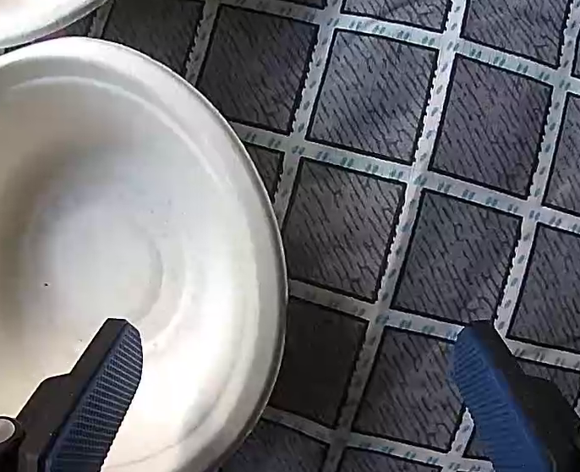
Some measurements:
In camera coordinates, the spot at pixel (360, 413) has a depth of 16 centimetres.
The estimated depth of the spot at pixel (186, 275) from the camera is 16 centimetres.
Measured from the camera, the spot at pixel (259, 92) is 16 centimetres away.
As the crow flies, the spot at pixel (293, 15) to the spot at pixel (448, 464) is 16 centimetres.
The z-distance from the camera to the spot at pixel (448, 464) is 16 centimetres.
